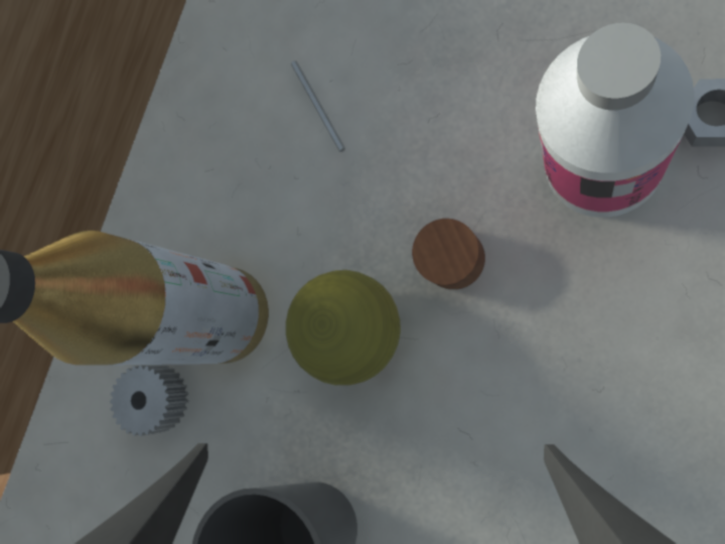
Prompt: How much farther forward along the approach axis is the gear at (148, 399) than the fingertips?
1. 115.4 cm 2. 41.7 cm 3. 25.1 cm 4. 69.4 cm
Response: 3. 25.1 cm

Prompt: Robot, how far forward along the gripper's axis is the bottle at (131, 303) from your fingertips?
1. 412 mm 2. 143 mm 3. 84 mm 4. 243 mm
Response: 2. 143 mm

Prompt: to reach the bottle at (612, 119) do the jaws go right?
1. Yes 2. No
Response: 1. Yes

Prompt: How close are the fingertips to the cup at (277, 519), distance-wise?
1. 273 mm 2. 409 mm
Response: 1. 273 mm

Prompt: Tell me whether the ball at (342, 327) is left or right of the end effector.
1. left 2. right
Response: 1. left

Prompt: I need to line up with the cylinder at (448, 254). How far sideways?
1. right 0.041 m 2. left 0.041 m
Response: 1. right 0.041 m

